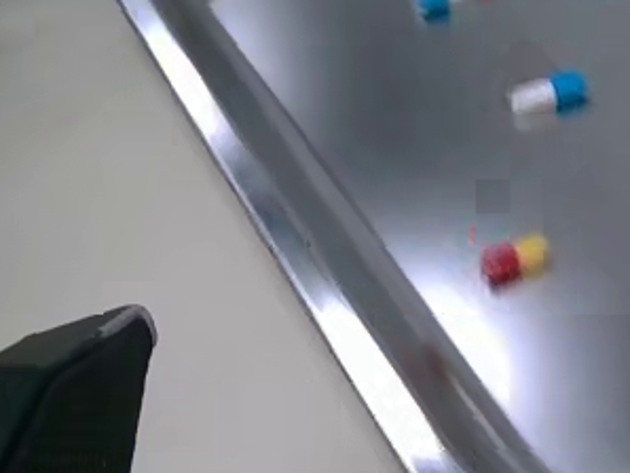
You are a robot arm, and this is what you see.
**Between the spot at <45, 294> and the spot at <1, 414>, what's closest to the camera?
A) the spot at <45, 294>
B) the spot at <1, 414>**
B

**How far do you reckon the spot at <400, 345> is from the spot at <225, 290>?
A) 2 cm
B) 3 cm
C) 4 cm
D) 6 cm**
D

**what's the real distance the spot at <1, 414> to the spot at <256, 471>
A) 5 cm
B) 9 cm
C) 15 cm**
C

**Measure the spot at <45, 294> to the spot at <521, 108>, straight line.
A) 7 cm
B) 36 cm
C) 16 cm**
C

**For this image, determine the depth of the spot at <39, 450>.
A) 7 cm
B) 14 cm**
A

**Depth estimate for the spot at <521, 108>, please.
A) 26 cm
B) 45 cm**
A

